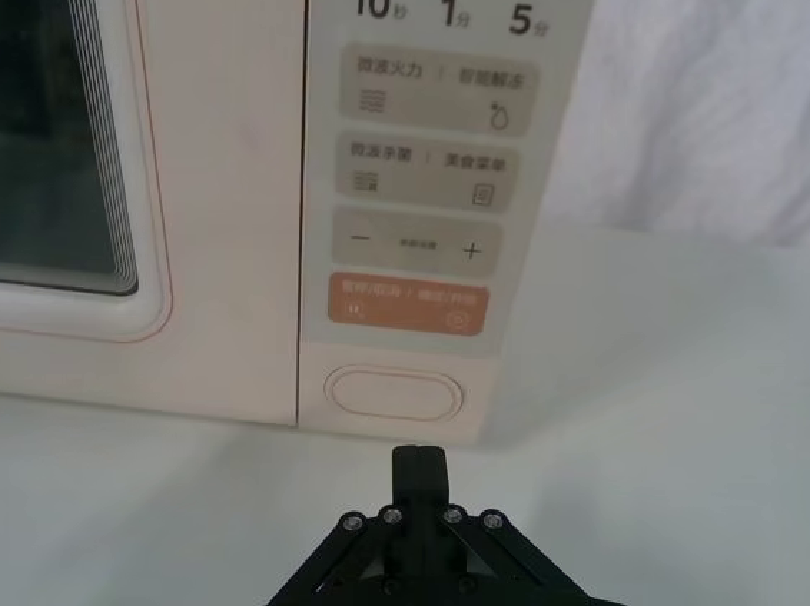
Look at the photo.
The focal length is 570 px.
Compute the real length of the button at (394, 393). [centimeters] Format: JSON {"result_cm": 5.6}
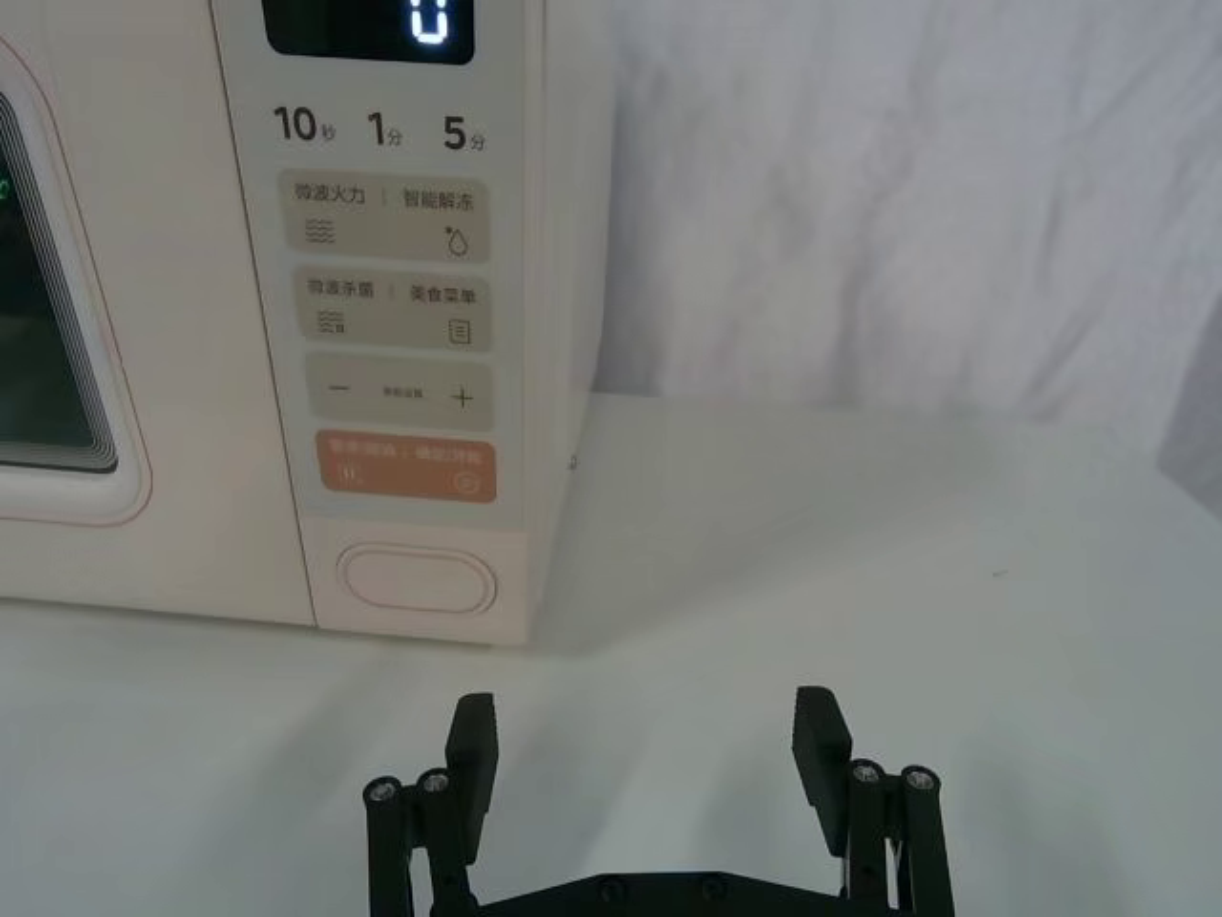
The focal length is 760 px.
Compute the real length of the orange key at (405, 467). [centimeters] Format: JSON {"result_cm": 5.7}
